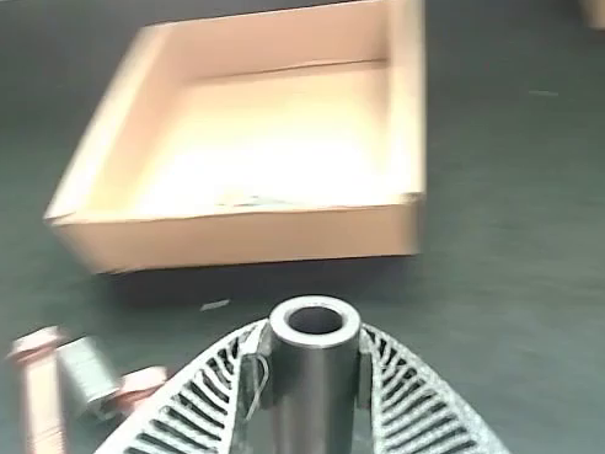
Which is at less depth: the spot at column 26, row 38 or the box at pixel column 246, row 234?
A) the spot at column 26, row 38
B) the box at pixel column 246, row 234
B)
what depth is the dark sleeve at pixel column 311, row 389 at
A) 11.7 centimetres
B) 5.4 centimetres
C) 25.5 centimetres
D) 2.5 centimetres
A)
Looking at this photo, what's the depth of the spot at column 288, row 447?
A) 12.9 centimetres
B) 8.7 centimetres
A)
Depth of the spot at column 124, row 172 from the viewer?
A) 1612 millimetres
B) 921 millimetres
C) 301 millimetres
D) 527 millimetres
C)
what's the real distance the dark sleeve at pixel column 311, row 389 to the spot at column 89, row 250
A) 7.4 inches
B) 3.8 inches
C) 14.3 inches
A)
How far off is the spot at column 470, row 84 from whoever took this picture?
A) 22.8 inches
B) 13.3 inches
B)
